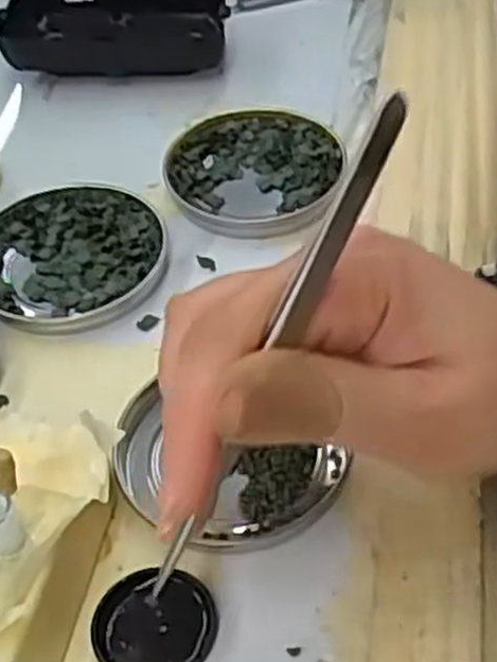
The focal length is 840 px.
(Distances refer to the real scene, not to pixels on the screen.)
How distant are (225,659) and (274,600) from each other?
23 mm

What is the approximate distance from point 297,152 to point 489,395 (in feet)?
0.700

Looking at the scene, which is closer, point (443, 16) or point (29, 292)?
point (29, 292)

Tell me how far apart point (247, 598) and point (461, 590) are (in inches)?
2.61

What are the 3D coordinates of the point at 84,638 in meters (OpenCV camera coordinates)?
(-0.049, 0.092, 0.249)

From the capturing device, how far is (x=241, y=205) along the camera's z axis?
1.247 ft

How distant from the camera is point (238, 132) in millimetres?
407

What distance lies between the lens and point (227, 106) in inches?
16.67

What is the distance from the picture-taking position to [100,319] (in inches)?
13.29

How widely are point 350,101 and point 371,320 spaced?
0.252 metres

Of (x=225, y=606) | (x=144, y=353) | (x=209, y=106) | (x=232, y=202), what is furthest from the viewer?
(x=209, y=106)

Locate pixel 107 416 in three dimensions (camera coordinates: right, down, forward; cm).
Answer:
(-5.0, 3.2, 30.9)

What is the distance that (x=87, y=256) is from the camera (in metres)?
0.360

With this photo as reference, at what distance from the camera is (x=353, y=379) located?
19.7cm

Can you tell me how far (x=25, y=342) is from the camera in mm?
337

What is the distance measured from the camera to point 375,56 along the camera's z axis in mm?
453

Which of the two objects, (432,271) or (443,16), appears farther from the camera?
(443,16)

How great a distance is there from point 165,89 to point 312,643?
0.301m

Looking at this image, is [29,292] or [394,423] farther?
[29,292]

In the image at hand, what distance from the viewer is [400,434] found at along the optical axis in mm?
200

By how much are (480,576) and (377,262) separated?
0.112 meters

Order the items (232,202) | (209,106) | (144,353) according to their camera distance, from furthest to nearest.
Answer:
(209,106)
(232,202)
(144,353)

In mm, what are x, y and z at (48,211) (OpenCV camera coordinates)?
(-83, -49, 377)
